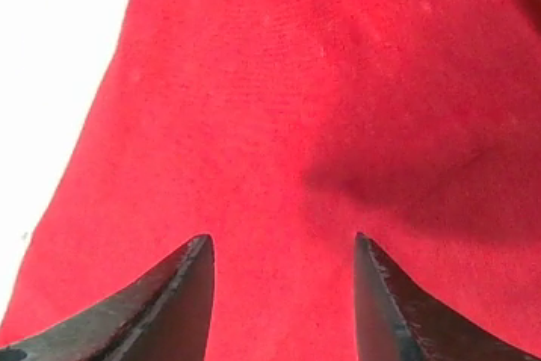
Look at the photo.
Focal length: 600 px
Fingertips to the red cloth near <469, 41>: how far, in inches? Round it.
3

